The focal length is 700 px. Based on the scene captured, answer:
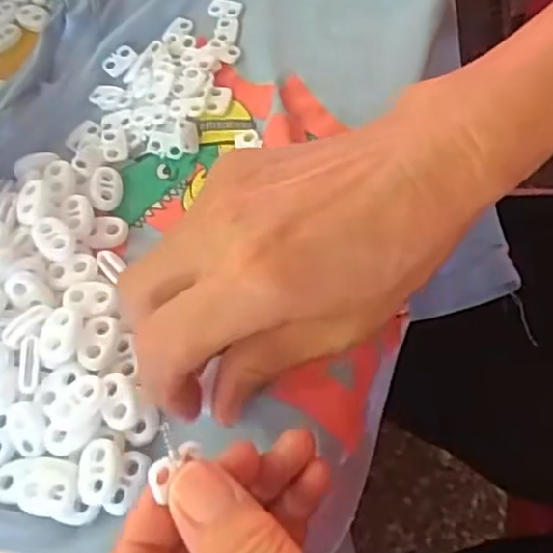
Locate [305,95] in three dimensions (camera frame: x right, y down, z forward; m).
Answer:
(0.015, -0.092, 0.345)

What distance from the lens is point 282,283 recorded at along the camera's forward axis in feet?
0.740

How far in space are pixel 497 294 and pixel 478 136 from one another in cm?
20.8

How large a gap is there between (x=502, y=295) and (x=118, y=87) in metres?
0.251

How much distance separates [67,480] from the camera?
272mm

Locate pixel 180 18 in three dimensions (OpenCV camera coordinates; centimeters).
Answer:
(-5.3, -14.3, 37.1)

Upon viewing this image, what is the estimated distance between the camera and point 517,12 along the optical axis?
3.147 feet

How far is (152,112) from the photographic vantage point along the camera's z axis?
1.126ft

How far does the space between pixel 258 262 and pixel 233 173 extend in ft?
0.148

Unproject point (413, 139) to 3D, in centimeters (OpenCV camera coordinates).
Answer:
(4.7, -4.8, 23.8)

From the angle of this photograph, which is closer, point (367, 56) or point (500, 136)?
point (500, 136)

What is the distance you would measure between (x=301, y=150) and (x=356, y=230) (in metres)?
0.048

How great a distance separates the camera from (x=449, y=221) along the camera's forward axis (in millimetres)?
235

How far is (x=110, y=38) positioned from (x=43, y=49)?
3.6 centimetres

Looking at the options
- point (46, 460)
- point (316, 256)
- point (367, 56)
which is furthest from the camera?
point (367, 56)

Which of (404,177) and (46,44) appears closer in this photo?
(404,177)

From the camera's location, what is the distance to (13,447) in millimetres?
286

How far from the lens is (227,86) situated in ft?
1.148

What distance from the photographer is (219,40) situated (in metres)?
0.361

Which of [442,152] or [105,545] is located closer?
[442,152]

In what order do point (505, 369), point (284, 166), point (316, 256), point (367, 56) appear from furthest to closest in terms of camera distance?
point (505, 369) > point (367, 56) > point (284, 166) > point (316, 256)

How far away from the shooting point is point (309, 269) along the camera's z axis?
22.6cm

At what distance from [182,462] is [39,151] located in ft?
0.615
